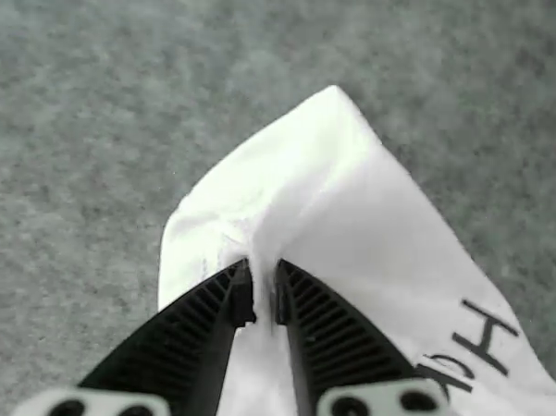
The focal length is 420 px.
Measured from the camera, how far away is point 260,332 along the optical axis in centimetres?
12.9

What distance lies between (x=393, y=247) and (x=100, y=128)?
0.087m

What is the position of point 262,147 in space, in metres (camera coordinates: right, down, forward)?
(-0.004, -0.016, 0.111)

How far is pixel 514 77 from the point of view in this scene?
10.7 cm

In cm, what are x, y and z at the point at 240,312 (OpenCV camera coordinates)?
(-1.1, 2.9, 11.8)

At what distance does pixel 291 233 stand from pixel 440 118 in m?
0.050

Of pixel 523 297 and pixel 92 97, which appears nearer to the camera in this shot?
pixel 92 97

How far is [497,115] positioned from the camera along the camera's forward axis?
11.0 cm

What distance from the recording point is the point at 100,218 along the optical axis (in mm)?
121

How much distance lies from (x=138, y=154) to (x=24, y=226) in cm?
4.1

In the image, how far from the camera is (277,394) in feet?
0.448

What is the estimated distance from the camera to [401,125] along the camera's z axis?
0.364 feet

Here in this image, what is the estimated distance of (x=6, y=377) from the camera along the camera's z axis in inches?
5.57

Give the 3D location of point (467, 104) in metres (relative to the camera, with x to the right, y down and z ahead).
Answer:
(0.049, -0.027, 0.109)

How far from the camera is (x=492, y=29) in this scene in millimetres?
103

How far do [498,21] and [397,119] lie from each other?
0.106 ft

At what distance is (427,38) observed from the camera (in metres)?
0.103

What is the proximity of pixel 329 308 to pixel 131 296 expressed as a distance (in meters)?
0.063

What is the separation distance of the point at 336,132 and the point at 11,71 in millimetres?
85

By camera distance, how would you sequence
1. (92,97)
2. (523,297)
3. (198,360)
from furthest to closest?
(523,297) > (92,97) > (198,360)

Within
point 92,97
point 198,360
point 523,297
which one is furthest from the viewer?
point 523,297

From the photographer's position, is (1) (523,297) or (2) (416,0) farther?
(1) (523,297)
